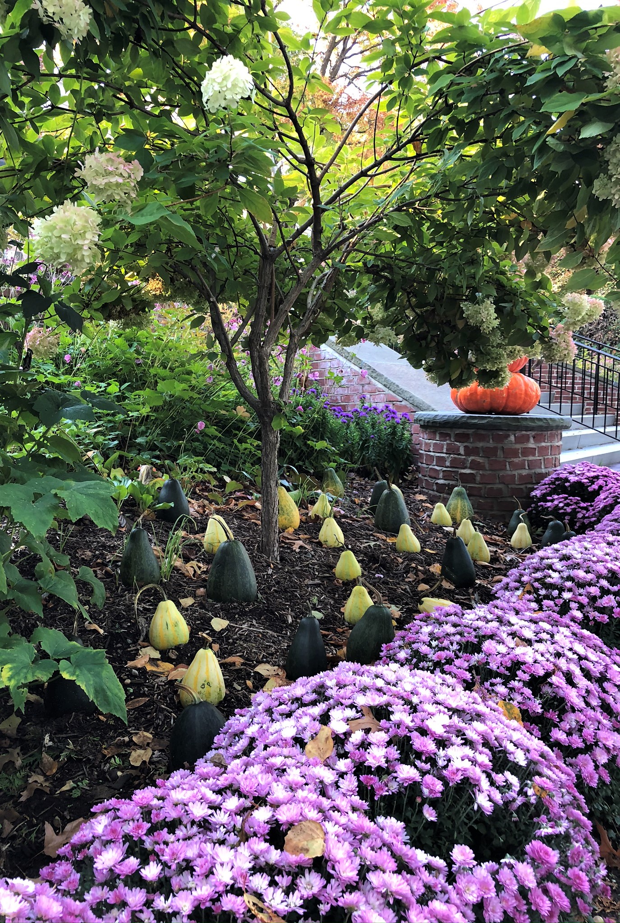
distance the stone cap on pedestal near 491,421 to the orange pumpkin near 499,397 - 1.1 ft
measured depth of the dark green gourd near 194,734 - 7.0 ft
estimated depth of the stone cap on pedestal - 15.2 ft
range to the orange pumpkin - 16.0 ft
